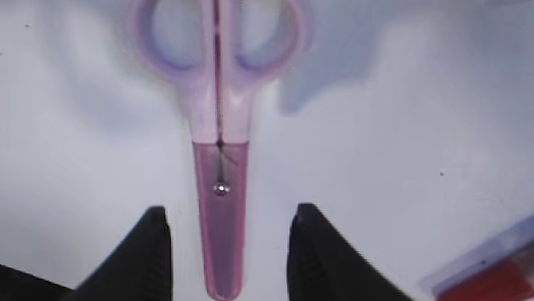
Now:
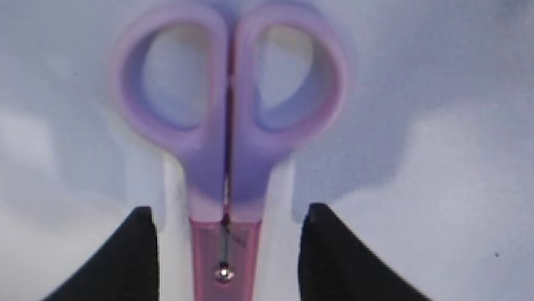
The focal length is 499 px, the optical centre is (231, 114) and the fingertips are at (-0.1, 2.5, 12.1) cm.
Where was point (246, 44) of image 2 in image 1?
[226, 0]
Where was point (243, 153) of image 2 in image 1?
[230, 87]
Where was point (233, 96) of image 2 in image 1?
[220, 41]
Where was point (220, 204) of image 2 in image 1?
[215, 128]
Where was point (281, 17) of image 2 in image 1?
out of view
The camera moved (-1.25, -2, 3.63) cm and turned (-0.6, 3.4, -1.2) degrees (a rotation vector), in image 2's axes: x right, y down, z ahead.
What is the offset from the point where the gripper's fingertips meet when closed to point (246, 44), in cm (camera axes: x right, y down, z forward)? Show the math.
In image 1: (226, 0)
Lens distortion: small
Corrected for the turn = (226, 0) rotated by (0.6, -3.4, 1.2) degrees = (199, -6)
Shift in y = -6 − 44 = -50 px
Pixels from centre = -6 − 114 = -120 px
Depth = (focal length × move down − pixels from centre × move ahead) ÷ shift = (499 × (-2) − (-120) × 3.63) ÷ (-50) = (-998 − (-435.6)) ÷ (-50) = -562.4 ÷ (-50) = 11.2 cm
Right of the camera = (x − centre x) × depth ÷ focal length = (246 − 231) × 11.2 ÷ 499 = 0.3 cm
Down from the camera = (y − centre y) × depth ÷ focal length = (44 − 114) × 11.2 ÷ 499 = -1.6 cm
Offset = (right, down, depth) − fingertips = (0.3, -1.6, 11.2) − (-0.1, 2.5, 12.1) = (0.4, -4.1, -0.9) cm
If I closed now, would that point be between the fingertips? no
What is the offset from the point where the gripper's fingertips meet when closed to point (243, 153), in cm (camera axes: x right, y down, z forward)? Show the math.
In image 1: (230, 87)
Lens distortion: small
Corrected for the turn = (230, 87) rotated by (0.6, -3.4, 1.2) degrees = (201, 81)
Shift in y = 81 − 153 = -72 px
Pixels from centre = 81 − 114 = -33 px
Depth = (focal length × move down − pixels from centre × move ahead) ÷ shift = (499 × (-2) − (-33) × 3.63) ÷ (-72) = (-998 − (-119.79)) ÷ (-72) = -878.21 ÷ (-72) = 12.2 cm
Right of the camera = (x − centre x) × depth ÷ focal length = (243 − 231) × 12.2 ÷ 499 = 0.3 cm
Down from the camera = (y − centre y) × depth ÷ focal length = (153 − 114) × 12.2 ÷ 499 = 1.0 cm
Offset = (right, down, depth) − fingertips = (0.3, 1.0, 12.2) − (-0.1, 2.5, 12.1) = (0.4, -1.5, 0.1) cm
If I closed now, would that point be between the fingertips? maybe
